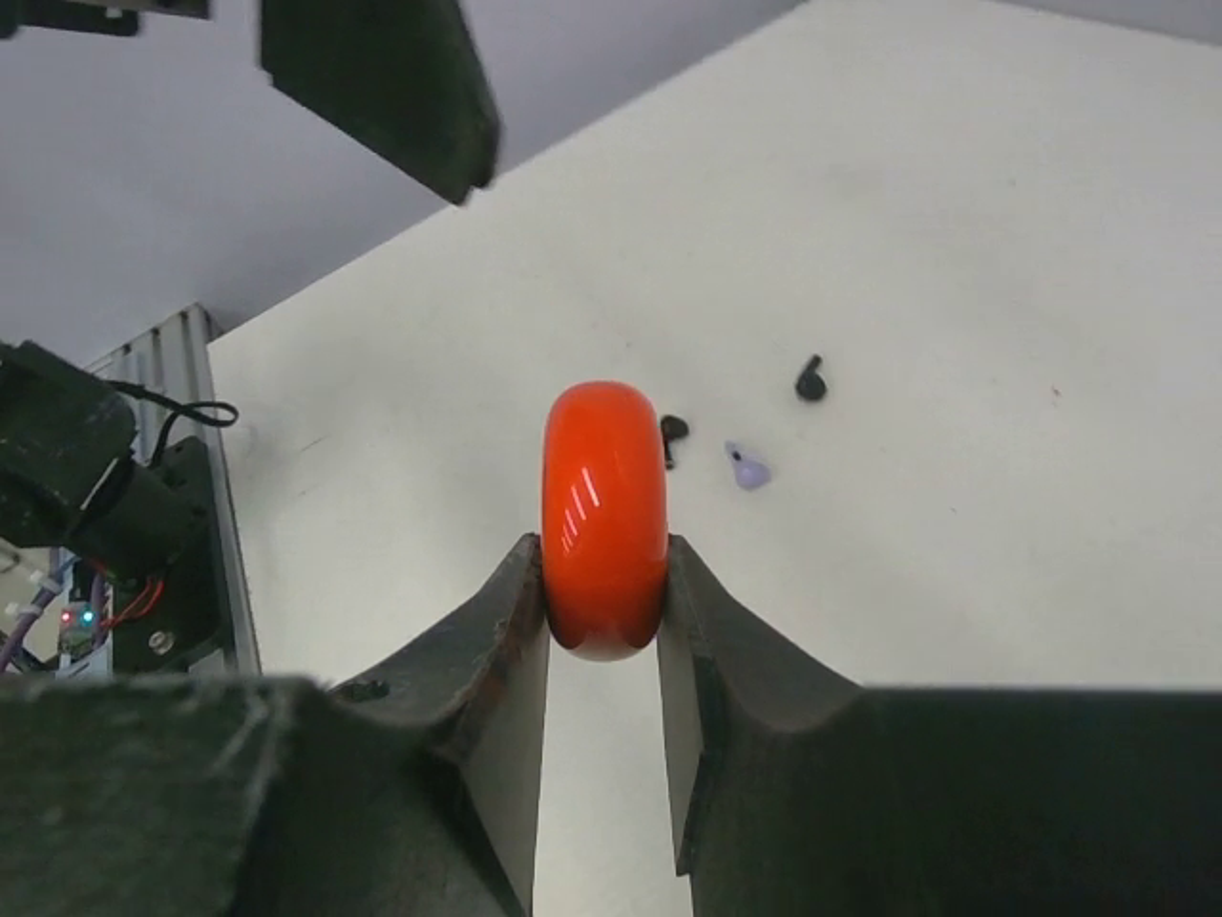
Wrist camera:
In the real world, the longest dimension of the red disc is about 1.9 inches.
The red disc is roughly 0.8 inches across.
